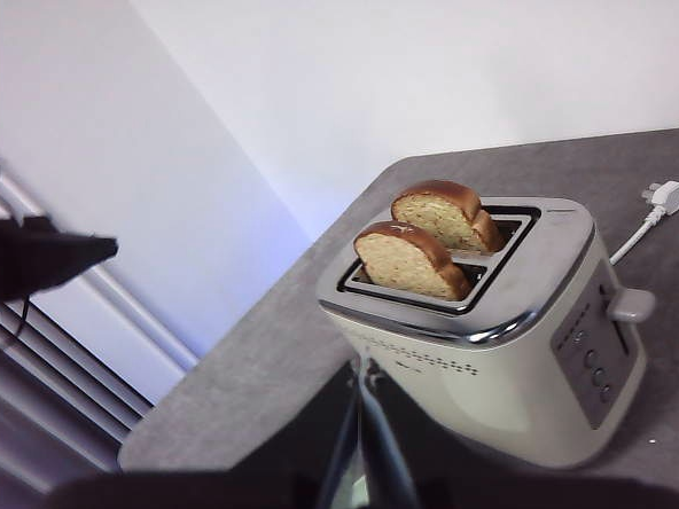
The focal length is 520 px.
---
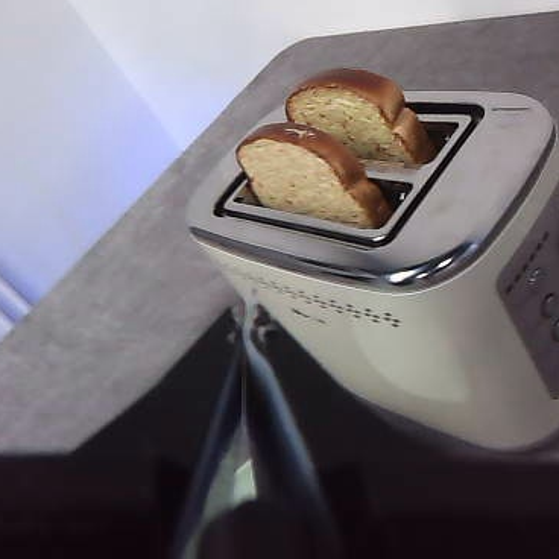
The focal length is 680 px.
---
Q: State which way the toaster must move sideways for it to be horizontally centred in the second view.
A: Left
